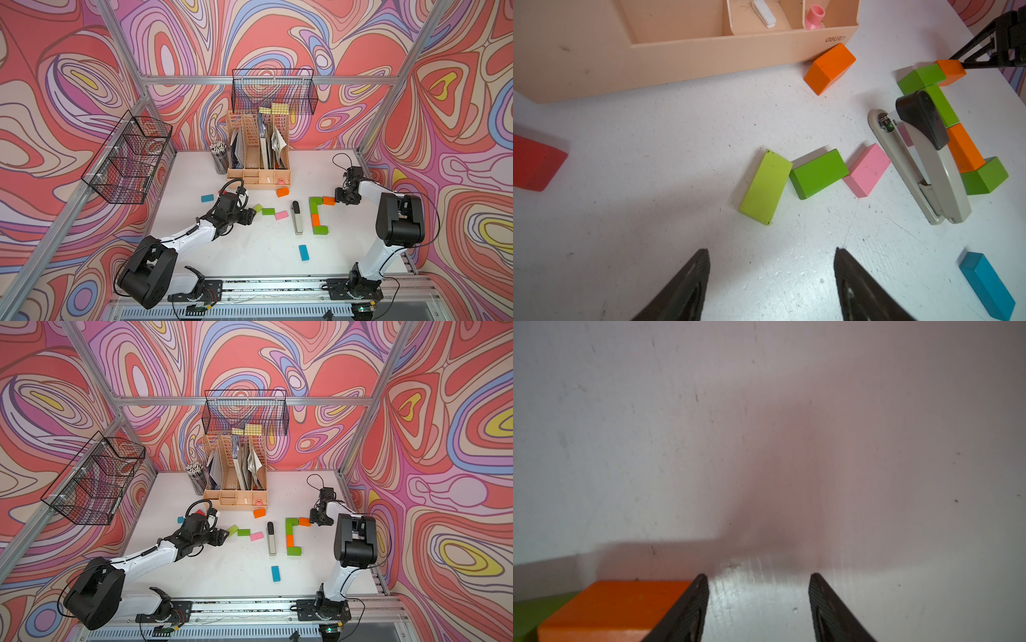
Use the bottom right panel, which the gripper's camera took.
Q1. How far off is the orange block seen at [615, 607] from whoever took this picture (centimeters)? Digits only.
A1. 8.6

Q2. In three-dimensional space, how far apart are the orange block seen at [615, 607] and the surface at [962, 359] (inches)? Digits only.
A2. 8.2

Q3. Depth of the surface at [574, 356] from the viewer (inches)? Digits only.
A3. 3.5

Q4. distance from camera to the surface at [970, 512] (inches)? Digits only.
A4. 4.0

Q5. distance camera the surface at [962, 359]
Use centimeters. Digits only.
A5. 9.3

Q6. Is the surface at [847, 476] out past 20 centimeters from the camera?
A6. no

